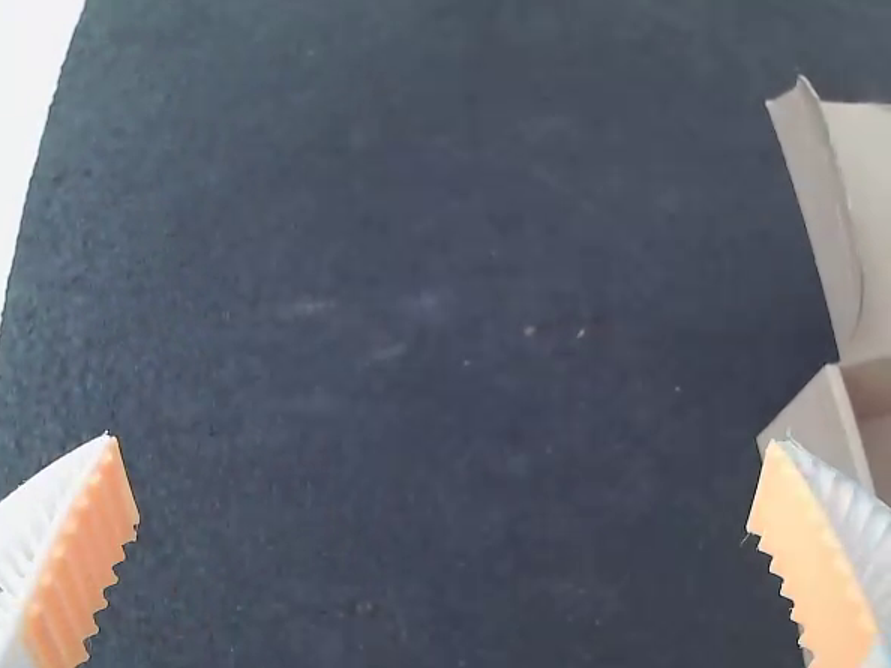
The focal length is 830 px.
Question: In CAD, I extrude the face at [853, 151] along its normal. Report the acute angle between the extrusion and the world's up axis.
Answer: roughly 9 degrees

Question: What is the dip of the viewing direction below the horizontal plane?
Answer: roughly 63 degrees

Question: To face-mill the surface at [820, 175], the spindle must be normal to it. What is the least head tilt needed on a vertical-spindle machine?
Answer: roughly 74 degrees

